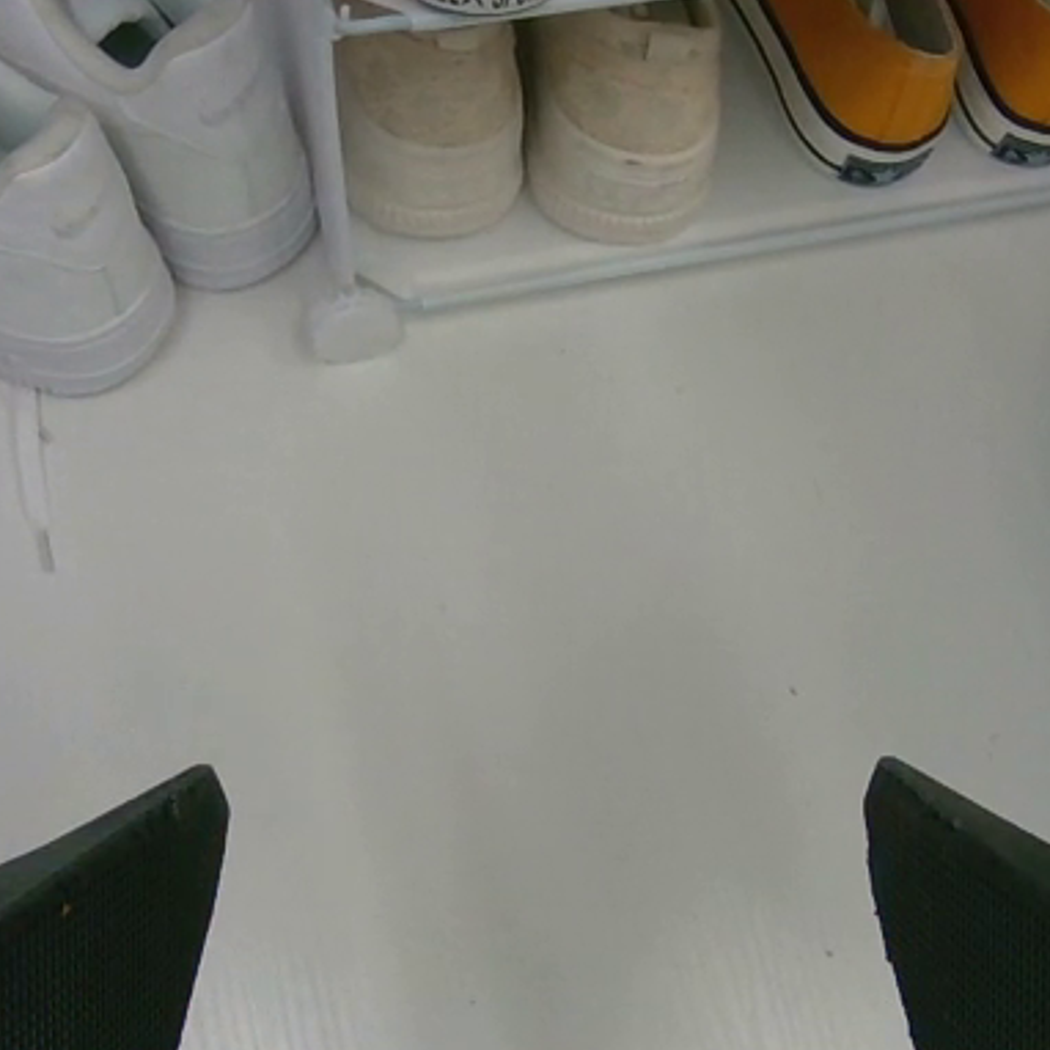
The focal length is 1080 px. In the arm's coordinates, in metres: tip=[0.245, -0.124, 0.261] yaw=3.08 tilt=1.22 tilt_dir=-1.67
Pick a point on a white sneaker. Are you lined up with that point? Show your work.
White sneaker: pixel (177, 70)
Going straight down, the gripper lands at: (467, 937)
Error right in the image ≈ -0.108 m
Error up in the image ≈ 0.268 m
Image right, in the arm's axes = (cos(yaw), sin(yaw)) = (cos(3.08), sin(3.08)) = (-0.998, 0.062)
Image up, in the arm's axes = (-sin(yaw), cos(yaw)) = (-0.062, -0.998)
Move = error right * image right + error up * image up = -0.108 * (-0.998, 0.062) + 0.268 * (-0.062, -0.998) = (0.091, -0.274) m
New position = tip + move = (0.245, -0.124) + (0.091, -0.274) = (0.336, -0.398) m
Distance to move = sqrt(0.091^2 + (-0.274)^2) = 0.289 m
Lined up (within 0.02 m)? 0.289 >= 0.02, so no
